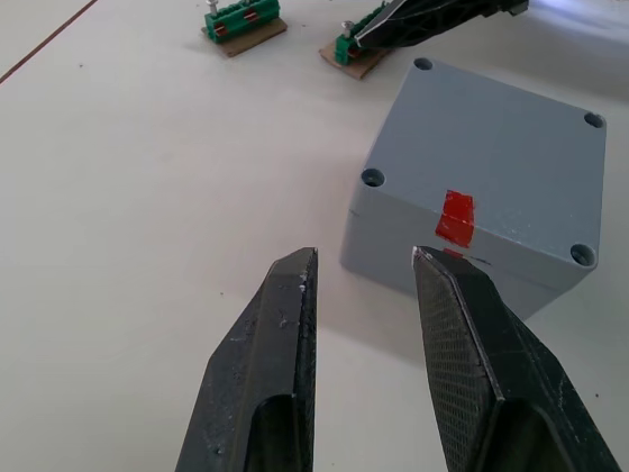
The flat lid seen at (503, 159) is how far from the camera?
14.6 centimetres

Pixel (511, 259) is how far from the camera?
13.6 centimetres

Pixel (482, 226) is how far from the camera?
13.2 centimetres

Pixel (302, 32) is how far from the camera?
26.2 centimetres

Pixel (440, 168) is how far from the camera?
14.2 centimetres

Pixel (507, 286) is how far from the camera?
14.9 centimetres

